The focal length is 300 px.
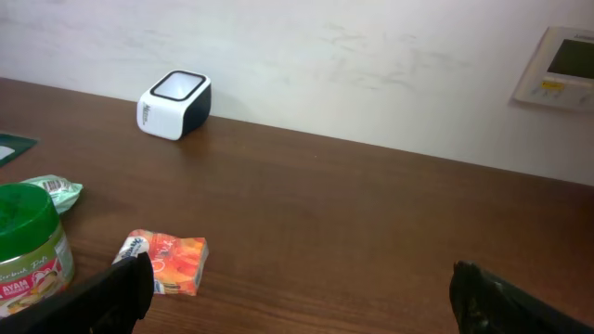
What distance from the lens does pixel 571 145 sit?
1.893 feet

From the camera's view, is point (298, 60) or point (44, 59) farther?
point (44, 59)

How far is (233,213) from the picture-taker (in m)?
0.38

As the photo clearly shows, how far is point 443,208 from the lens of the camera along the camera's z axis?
17.90 inches

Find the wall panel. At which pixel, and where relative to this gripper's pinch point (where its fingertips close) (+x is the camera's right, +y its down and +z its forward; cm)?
(561,64), offset (45.8, -20.8, 41.6)

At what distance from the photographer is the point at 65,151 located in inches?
17.54

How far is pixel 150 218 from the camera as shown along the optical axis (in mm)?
349

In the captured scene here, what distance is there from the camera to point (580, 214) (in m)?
0.50

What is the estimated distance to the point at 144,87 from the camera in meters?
0.63

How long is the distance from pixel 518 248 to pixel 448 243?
0.10 meters

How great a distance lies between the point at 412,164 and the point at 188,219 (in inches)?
16.37

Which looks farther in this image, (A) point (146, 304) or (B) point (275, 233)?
(B) point (275, 233)

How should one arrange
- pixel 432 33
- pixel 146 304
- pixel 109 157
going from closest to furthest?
pixel 146 304
pixel 109 157
pixel 432 33

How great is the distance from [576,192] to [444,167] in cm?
25.7

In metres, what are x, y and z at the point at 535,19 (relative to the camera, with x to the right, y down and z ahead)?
(0.395, -0.240, 0.487)

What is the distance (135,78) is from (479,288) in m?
0.70

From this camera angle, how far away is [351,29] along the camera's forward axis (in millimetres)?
530

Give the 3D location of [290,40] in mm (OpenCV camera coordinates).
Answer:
(-8, -231, 552)

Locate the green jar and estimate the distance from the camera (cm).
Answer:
(27, 243), 20.9 cm
